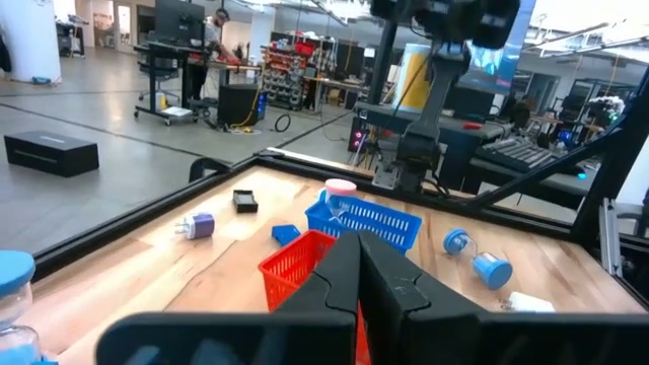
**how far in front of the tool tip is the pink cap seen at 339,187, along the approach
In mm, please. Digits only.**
328

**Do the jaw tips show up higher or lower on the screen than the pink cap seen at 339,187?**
lower

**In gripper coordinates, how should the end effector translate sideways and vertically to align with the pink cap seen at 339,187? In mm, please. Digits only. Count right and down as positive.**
(5, 101)

